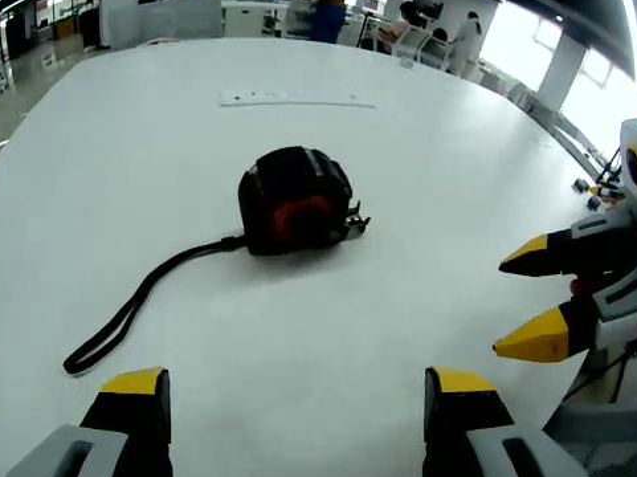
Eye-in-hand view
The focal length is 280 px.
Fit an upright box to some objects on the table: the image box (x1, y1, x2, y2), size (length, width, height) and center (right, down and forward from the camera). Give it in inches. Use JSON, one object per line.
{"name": "black tape measure", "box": [64, 146, 369, 375], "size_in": [11.5, 2.4, 3.3], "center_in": [-3.0, 0.2, 7.1]}

